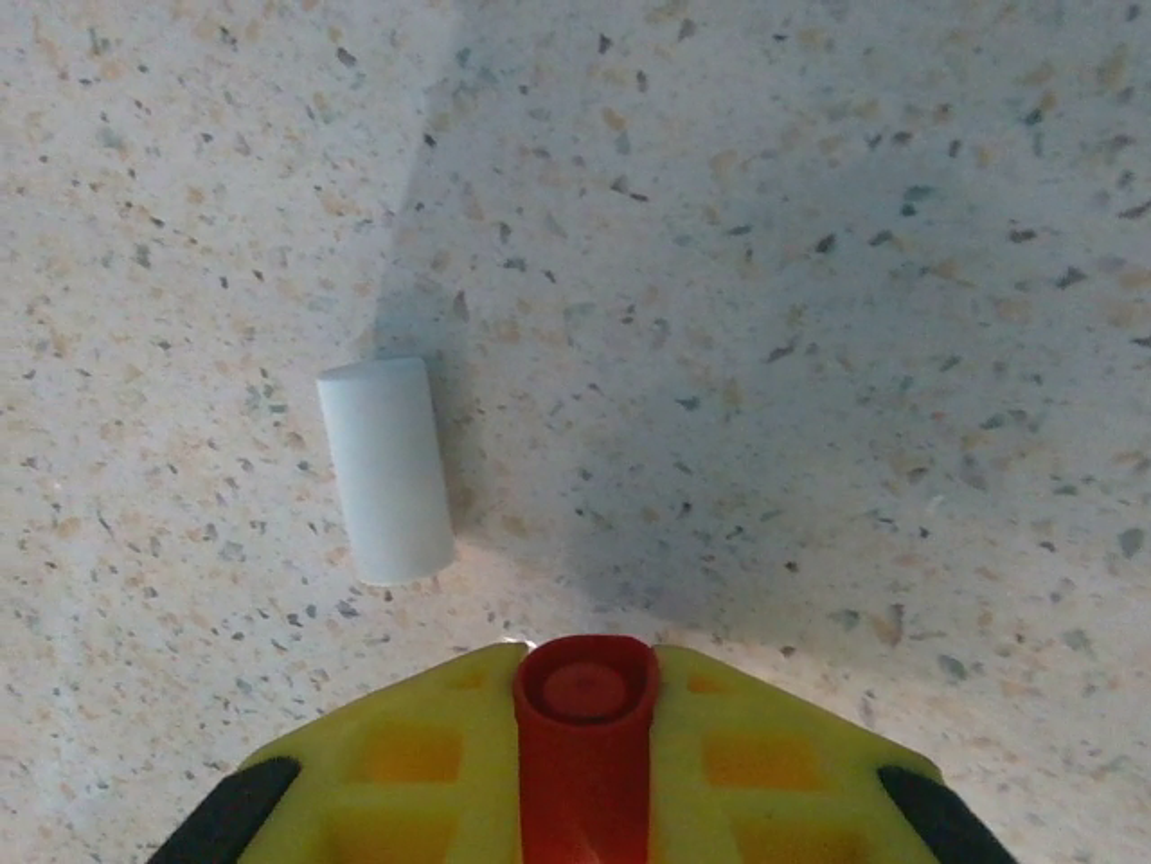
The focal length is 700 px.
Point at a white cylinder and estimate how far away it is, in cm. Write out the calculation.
Location: (387, 468)
Opposite edges: (368, 362), (412, 579)
Size in pixels = sqrt((412 - 368)^2 + (579 - 362)^2) = 221 px
Physical size ≈ 3.1 cm
Distance from the camera = focal length * physical size / size in pixels = 700 * 3.1 / 221 = 9.8 cm
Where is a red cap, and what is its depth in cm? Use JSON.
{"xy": [585, 684], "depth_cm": 8.1}
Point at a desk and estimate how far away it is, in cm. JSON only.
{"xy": [864, 270], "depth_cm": 8.4}
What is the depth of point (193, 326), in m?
0.118
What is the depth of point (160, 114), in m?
0.110
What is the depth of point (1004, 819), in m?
0.095
